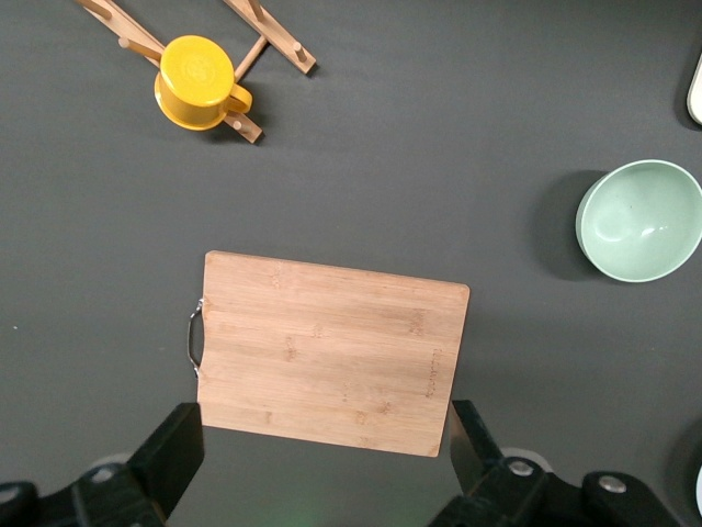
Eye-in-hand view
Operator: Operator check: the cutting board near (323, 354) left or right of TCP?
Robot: For the cutting board, it's left.
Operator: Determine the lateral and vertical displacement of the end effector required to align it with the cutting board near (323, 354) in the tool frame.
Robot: You'd move 31 mm to the left and 82 mm down.
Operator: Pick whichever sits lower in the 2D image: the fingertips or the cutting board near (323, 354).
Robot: In the 2D image, the fingertips appear lower than the cutting board near (323, 354).
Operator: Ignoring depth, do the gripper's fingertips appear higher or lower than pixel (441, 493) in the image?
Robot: In the image, the gripper's fingertips appear higher than pixel (441, 493).
